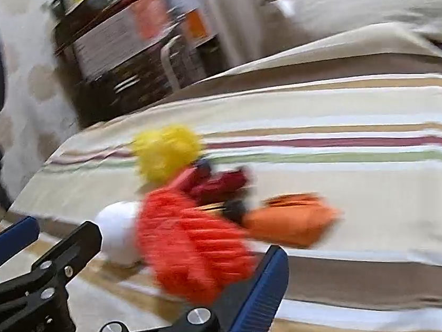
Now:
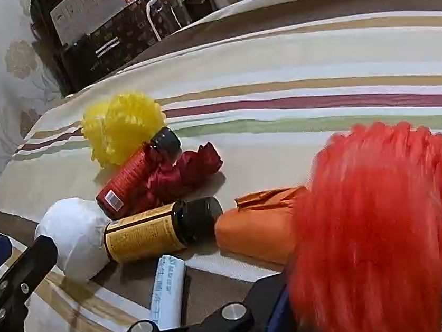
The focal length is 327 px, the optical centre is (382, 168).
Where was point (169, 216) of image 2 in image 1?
[214, 210]
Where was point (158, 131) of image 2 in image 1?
[198, 158]
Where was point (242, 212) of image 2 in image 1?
[271, 208]
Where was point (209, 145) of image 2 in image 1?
[242, 166]
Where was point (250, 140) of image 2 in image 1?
[270, 167]
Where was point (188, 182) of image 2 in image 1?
[229, 191]
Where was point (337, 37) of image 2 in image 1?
[336, 95]
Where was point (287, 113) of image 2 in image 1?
[298, 149]
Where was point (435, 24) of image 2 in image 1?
[412, 84]
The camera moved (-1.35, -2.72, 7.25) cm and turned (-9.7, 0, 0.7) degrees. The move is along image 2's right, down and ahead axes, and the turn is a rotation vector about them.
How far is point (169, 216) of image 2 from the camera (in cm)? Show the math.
In image 1: (214, 210)
Lens distortion: too large to triangulate
Depth by eye: about 13.2 cm
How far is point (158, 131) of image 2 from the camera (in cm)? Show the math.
In image 1: (198, 158)
Lens distortion: too large to triangulate
Depth by eye: about 18.4 cm
